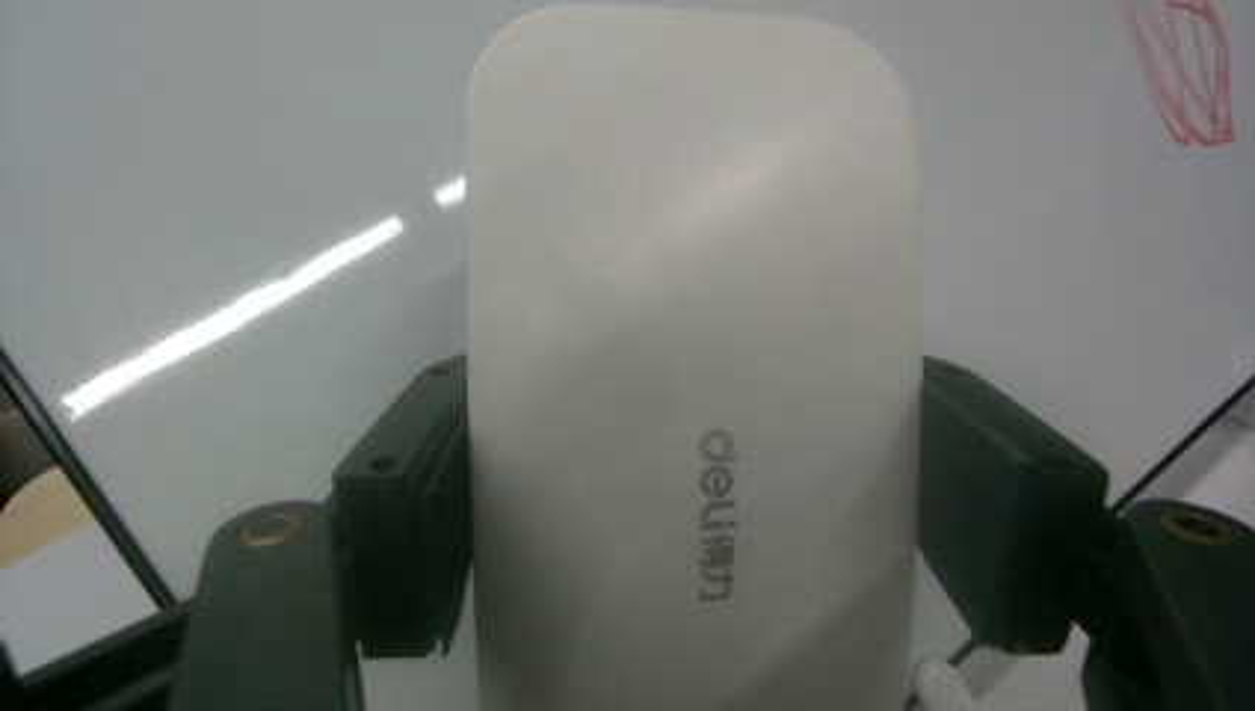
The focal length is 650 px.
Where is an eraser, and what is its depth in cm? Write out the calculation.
Pixel: (691, 401)
Edges: (469, 358), (922, 358)
Apparent span = 922 - 469 = 453 px
True span ~ 6.2 cm
Distance from the camera = focal length * true span / apparent span = 650 * 6.2 / 453 = 8.9 cm
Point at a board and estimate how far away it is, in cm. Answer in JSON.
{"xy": [223, 179], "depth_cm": 13.0}
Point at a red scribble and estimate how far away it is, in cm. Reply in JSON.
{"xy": [1185, 69], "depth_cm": 21.6}
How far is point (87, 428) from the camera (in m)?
0.120
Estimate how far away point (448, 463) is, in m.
0.075
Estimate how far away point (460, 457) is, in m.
0.080
